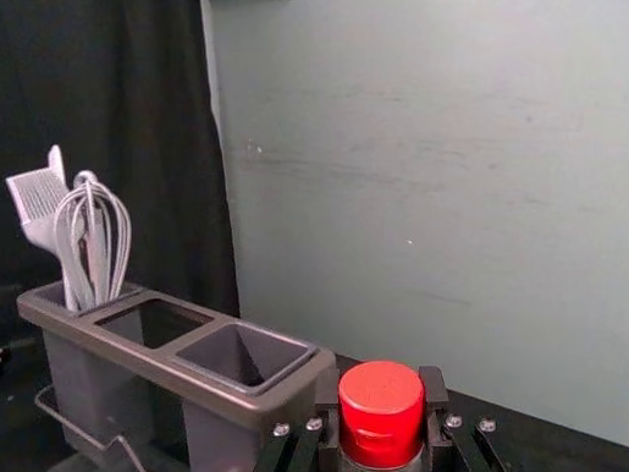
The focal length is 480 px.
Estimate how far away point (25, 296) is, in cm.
33.0
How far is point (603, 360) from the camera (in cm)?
69.7
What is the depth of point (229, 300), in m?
1.038
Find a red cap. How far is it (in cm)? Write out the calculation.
Location: (382, 413)
Endpoints: (382, 361), (382, 468)
Size in pixels = 468 − 361 = 107 px
True size ≈ 3.1 cm
Distance from the camera = focal length × true size / size in pixels = 480 × 3.1 / 107 = 13.9 cm
